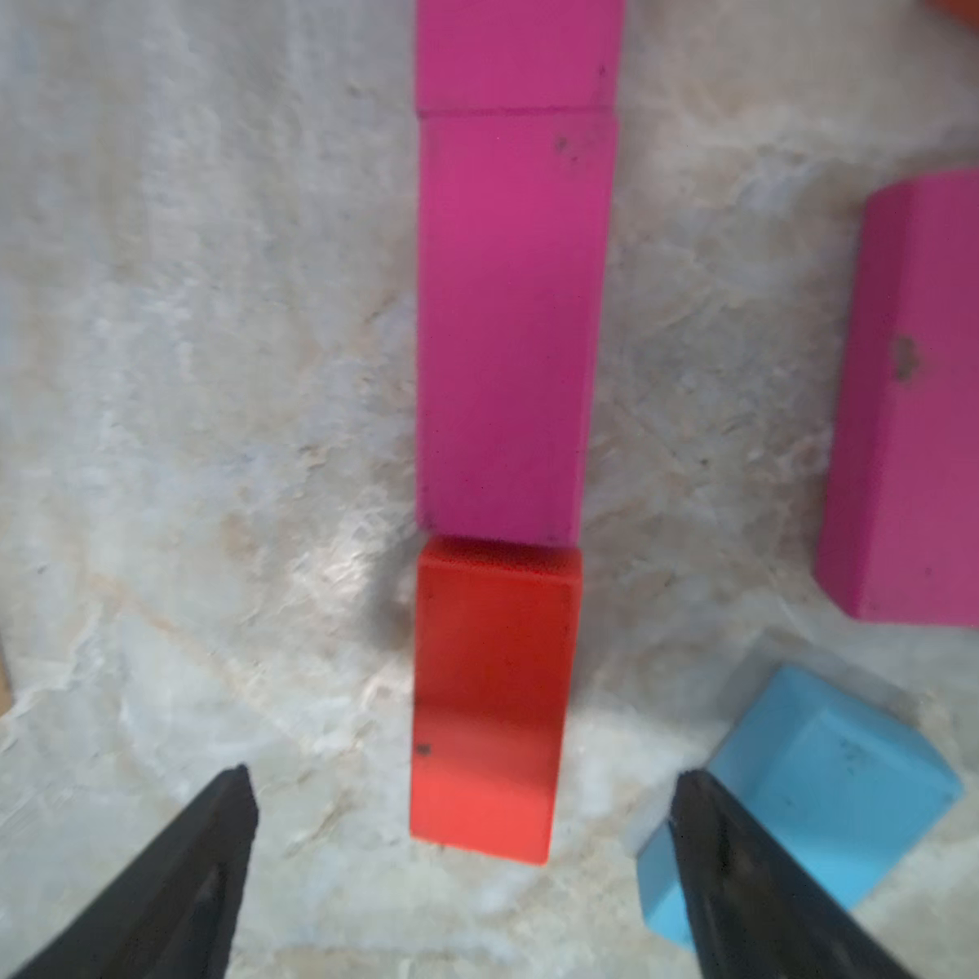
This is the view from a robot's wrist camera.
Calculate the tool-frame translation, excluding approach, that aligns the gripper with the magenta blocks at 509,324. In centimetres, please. The gripper should go 0.5 cm to the right and 7.1 cm up.
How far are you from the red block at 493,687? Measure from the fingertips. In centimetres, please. Around 1.8 cm, I'd say.
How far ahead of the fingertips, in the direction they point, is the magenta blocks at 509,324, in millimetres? Roughly 24 mm.
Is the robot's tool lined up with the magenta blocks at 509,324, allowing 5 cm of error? no
